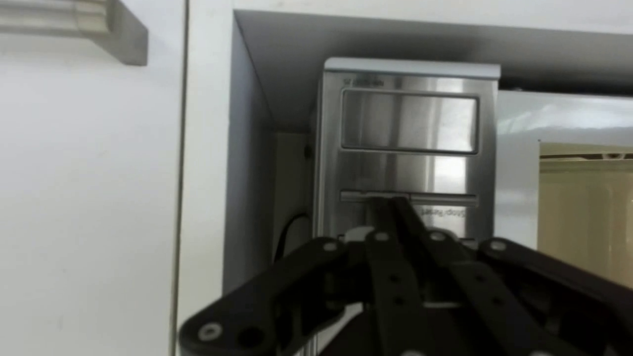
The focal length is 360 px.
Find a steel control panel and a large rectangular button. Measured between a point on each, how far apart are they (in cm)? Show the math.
Steel control panel: pixel (385, 170), depth: about 17.5 cm
Large rectangular button: pixel (410, 121), depth: about 17.5 cm
Difference in the image plane: about 2.6 cm
Depth difference = 17.5 - 17.5 = 0.0 cm
Total distance = sqrt(difference in the image plane^2 + depth difference^2) = sqrt(2.6^2 + 0.0^2) = 2.6 cm
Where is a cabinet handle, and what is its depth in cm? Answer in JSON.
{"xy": [54, 18], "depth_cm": 12.5}
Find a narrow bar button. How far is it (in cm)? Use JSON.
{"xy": [444, 199], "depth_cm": 17.6}
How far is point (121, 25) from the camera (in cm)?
13.7
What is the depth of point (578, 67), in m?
0.21
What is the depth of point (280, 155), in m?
0.53
